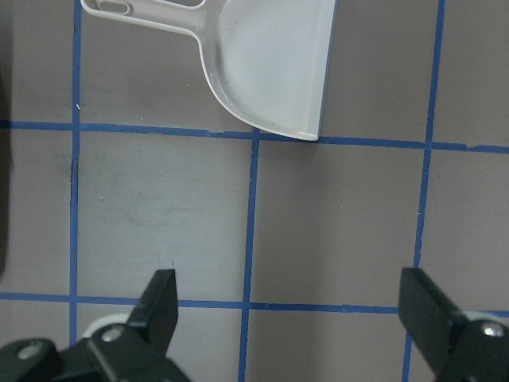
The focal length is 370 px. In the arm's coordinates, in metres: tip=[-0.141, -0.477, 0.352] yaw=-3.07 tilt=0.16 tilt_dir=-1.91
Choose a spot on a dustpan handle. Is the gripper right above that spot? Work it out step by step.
Dustpan handle: pixel (165, 15)
Where the gripper would land: (259, 202)
Offset right in the picture ≈ -0.105 m
Offset up in the picture ≈ 0.218 m
Picture right, in the arm's axes = (cos(yaw), sin(yaw)) = (cos(-3.07), sin(-3.07)) = (-0.997, -0.072)
Picture up, in the arm's axes = (-sin(yaw), cos(yaw)) = (0.072, -0.997)
Move = offset right * picture right + offset up * picture up = -0.105 * (-0.997, -0.072) + 0.218 * (0.072, -0.997) = (0.120, -0.210) m
New position = tip + move = (-0.141, -0.477) + (0.120, -0.210) = (-0.021, -0.687) m
Length of the move = sqrt(0.120^2 + (-0.210)^2) = 0.242 m
Lined up (within 0.02 m)? 0.242 >= 0.02, so no
